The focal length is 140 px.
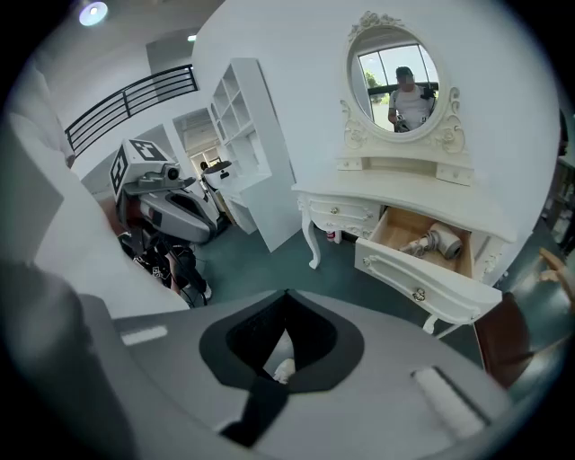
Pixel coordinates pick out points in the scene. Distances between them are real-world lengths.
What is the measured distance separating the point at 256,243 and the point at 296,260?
26.46 inches

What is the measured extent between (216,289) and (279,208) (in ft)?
3.78

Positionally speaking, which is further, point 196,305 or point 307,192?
point 196,305

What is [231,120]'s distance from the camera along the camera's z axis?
140.8cm

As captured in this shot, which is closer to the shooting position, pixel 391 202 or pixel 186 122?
pixel 391 202

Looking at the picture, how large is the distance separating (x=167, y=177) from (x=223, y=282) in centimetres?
151.5

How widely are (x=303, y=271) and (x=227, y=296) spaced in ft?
2.63

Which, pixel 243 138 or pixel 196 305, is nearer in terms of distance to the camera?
pixel 196 305

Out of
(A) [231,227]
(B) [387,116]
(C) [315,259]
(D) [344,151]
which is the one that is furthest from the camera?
(A) [231,227]

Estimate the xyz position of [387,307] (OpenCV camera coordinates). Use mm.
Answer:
(699, 553, 725)

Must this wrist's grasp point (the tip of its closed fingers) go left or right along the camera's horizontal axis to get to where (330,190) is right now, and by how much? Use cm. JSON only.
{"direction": "right", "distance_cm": 21.5}

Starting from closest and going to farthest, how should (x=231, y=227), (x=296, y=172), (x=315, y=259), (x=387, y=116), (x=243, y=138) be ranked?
1. (x=387, y=116)
2. (x=315, y=259)
3. (x=296, y=172)
4. (x=243, y=138)
5. (x=231, y=227)

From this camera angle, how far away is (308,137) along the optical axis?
100.7 cm

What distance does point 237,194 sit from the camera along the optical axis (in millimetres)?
1223

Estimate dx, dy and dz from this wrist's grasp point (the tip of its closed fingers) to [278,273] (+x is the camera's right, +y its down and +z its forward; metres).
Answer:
(-0.072, 0.401, 1.187)

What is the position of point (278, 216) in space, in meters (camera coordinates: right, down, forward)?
(-0.078, -0.116, 1.487)

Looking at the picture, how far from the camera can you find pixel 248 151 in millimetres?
1748

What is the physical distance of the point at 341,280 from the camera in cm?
102.7

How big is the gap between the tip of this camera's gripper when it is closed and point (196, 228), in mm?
110

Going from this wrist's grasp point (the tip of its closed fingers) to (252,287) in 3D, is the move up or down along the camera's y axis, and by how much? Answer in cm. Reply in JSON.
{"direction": "down", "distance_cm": 53.6}

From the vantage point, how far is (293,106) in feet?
3.01

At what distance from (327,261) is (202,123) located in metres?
4.89

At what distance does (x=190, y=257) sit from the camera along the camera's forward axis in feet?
3.96

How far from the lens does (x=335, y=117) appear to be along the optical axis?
72.9 centimetres

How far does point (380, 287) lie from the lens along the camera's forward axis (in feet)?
2.82

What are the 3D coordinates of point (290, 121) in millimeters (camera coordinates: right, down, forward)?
(42, -956, 1045)

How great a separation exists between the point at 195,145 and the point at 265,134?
4755 millimetres
